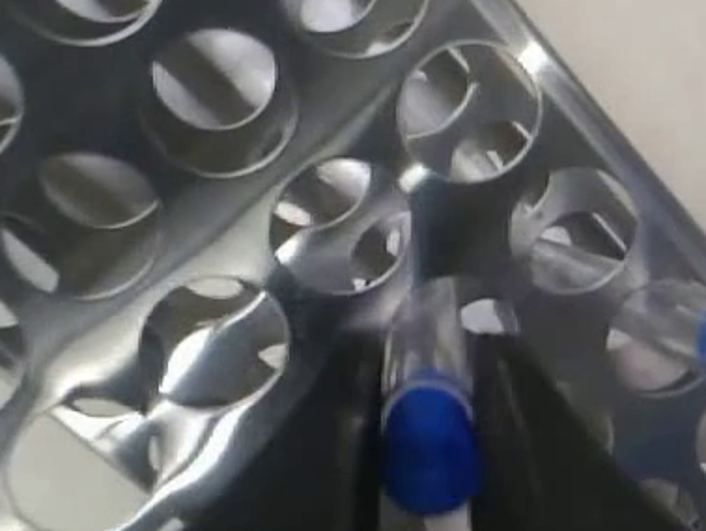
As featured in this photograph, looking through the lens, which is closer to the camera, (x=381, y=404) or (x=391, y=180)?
(x=381, y=404)

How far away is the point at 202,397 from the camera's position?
0.15m

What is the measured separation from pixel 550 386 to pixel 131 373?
0.07m

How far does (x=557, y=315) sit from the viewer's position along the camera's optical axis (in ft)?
0.49

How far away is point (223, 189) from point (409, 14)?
1.48 inches

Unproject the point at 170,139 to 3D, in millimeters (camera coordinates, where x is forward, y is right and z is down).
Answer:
(134, -26, -18)

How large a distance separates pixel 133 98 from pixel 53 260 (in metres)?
0.03

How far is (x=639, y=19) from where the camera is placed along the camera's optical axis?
0.738 feet

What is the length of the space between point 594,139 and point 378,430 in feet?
0.21

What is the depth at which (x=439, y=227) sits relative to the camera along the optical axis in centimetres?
14.2

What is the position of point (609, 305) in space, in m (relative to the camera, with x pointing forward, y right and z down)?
(0.150, 0.042, 0.007)

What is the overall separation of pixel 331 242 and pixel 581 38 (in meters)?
0.12

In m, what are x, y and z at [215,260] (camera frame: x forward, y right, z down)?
(0.140, -0.020, -0.001)

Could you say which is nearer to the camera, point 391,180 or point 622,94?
point 391,180

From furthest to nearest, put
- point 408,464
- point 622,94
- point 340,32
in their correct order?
point 622,94 > point 340,32 > point 408,464

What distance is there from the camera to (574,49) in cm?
22.5

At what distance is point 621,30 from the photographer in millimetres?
225

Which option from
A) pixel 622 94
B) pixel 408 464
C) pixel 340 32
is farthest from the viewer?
pixel 622 94

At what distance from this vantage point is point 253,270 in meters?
0.14

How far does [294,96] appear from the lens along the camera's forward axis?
134 mm

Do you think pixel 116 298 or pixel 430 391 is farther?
pixel 116 298

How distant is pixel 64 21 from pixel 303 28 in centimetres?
3.2

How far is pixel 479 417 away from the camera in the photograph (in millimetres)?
105
